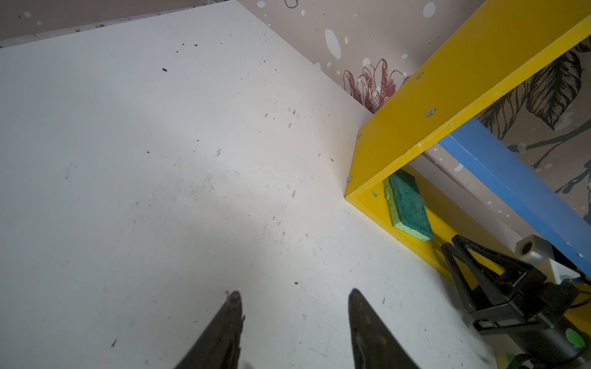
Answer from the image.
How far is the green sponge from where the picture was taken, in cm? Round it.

33

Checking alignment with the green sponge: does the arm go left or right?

right

